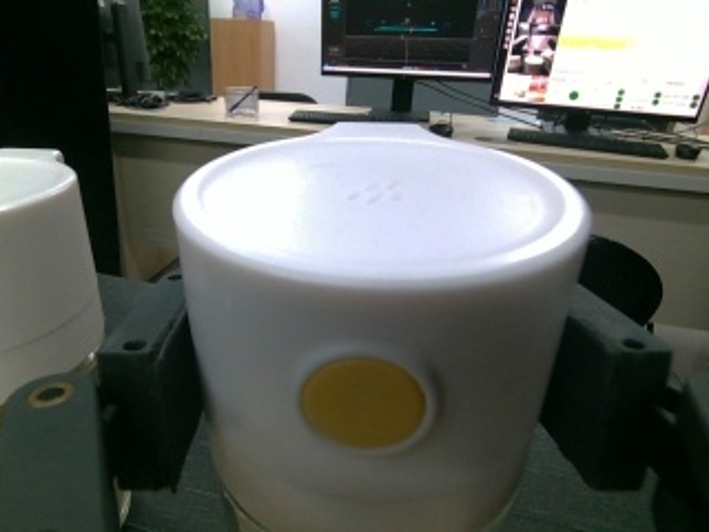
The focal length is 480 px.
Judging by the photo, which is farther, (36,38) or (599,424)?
(36,38)

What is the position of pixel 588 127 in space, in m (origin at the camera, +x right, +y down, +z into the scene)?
(0.761, -0.454, 1.628)

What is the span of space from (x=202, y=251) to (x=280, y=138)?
58.88 inches

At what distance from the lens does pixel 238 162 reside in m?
0.079

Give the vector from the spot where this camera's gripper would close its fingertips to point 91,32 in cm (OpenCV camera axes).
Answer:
(-67.1, -60.5, 105.8)

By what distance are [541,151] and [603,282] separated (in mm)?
699

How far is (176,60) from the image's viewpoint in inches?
161.64

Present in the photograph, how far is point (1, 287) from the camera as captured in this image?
0.099 m

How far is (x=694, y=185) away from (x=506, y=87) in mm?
595

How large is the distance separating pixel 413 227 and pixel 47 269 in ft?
0.300

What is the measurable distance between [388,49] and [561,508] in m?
1.682

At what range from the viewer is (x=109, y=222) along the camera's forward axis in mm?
1377

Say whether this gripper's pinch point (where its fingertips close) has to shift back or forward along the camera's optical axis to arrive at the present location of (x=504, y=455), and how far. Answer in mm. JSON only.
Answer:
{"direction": "back", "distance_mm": 40}

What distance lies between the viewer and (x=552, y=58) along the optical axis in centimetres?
150.7

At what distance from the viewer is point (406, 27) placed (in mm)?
1610

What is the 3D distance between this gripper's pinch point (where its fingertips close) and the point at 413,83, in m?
1.786

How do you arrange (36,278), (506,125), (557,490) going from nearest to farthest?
(36,278)
(557,490)
(506,125)

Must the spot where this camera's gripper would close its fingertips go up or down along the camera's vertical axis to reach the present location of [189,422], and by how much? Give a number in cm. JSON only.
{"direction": "down", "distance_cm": 2.0}

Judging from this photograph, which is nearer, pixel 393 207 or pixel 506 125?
pixel 393 207

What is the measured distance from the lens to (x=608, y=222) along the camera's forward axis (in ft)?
4.659

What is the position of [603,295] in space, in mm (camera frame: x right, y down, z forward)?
(403, 48, 812)

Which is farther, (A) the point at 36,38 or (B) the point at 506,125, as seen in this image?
(B) the point at 506,125

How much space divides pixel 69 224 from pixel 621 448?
124 millimetres

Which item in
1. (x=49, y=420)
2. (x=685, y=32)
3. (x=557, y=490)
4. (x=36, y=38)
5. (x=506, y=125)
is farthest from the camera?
(x=506, y=125)

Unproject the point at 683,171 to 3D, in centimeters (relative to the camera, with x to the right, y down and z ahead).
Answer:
(86.1, -24.8, 132.4)

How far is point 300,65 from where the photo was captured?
4346mm

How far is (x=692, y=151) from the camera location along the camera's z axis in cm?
139.9
